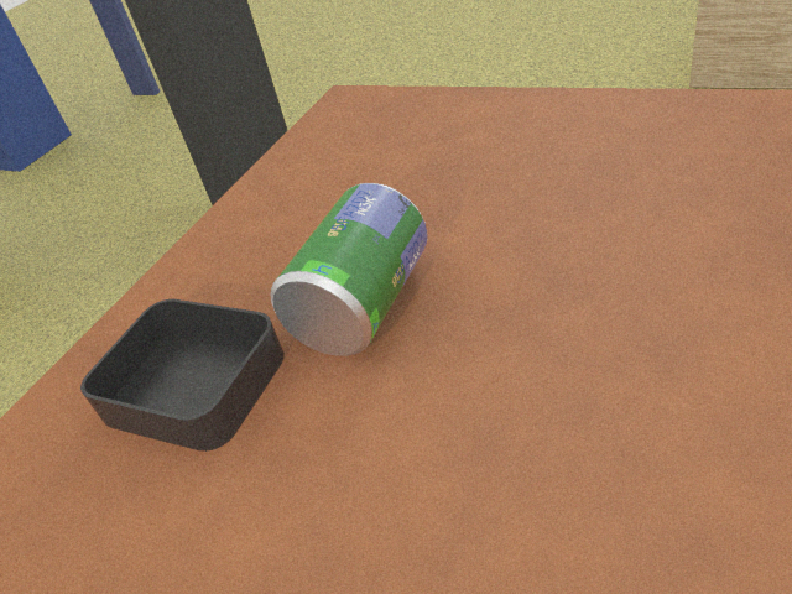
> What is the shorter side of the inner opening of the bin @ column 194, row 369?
9.1 centimeters
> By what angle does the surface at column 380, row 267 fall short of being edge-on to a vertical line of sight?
28 deg
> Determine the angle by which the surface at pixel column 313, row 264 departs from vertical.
89 deg
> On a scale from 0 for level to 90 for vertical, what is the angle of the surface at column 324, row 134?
0 deg
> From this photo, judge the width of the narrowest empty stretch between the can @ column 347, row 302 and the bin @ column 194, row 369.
0.5 centimeters
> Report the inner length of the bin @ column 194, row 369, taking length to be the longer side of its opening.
10.3 centimeters
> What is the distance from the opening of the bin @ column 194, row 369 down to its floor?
2.9 centimeters
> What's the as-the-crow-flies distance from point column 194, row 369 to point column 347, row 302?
13.6 centimeters
